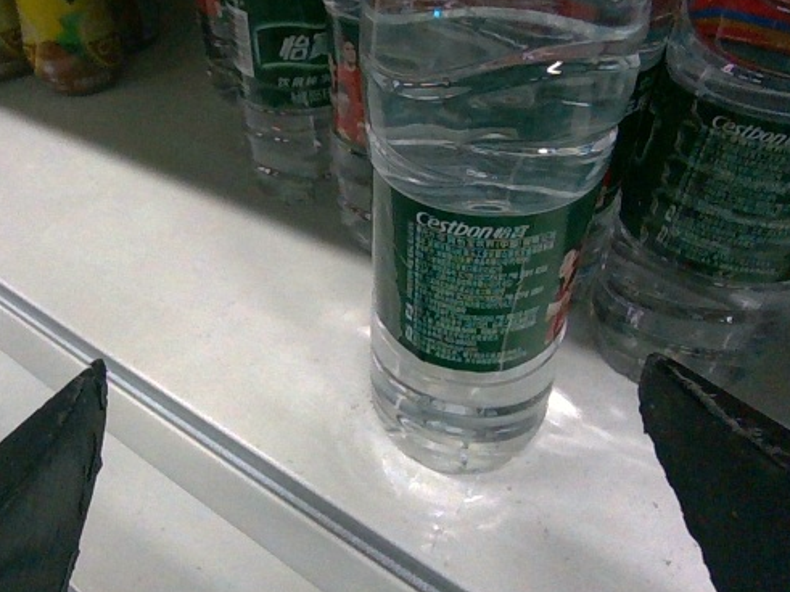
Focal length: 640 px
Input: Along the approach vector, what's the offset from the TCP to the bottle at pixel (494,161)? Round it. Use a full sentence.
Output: The forward distance from the fingertips along the tool axis to the bottle at pixel (494,161) is 5 centimetres.
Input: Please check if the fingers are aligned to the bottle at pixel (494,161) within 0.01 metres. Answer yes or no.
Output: no
